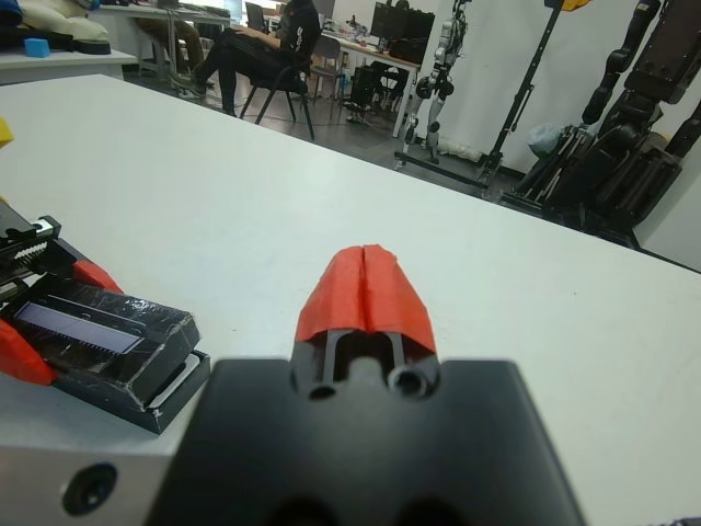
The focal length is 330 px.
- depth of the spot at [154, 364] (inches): 7
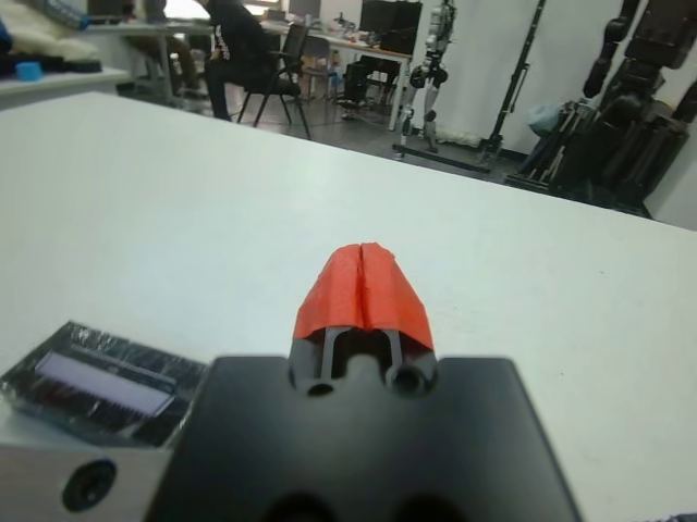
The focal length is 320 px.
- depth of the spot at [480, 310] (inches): 13
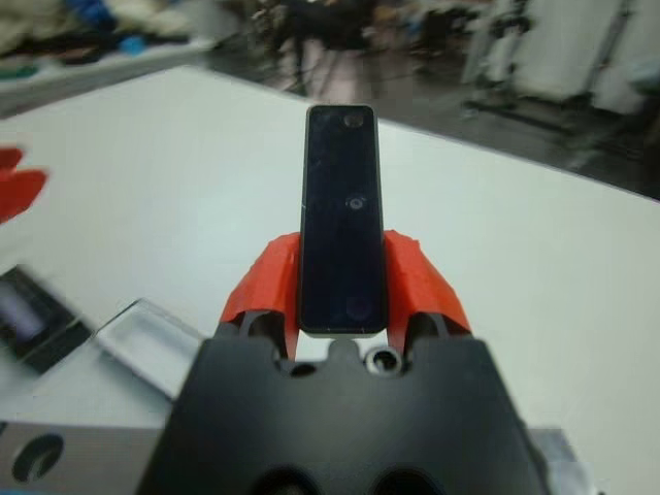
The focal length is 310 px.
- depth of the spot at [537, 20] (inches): 98
